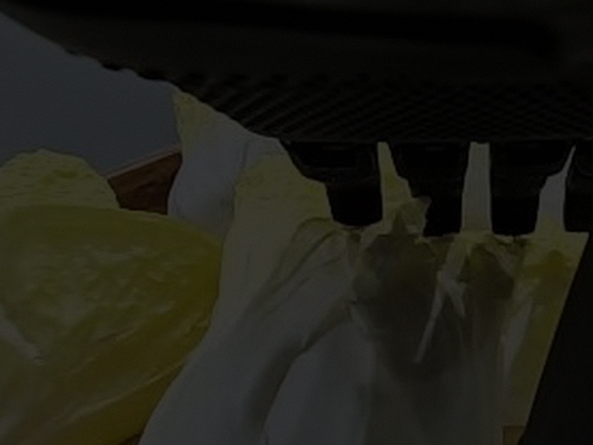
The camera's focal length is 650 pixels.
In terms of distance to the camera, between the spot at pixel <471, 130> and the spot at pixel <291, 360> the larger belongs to the spot at pixel <291, 360>.
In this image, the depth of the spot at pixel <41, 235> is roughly 215 millimetres.
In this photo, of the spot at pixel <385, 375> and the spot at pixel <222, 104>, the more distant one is the spot at pixel <385, 375>.
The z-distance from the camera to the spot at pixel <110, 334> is 198 millimetres.
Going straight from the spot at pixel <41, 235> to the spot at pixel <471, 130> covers 163 millimetres.
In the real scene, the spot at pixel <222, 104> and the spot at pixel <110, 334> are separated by 129 millimetres, point to point.
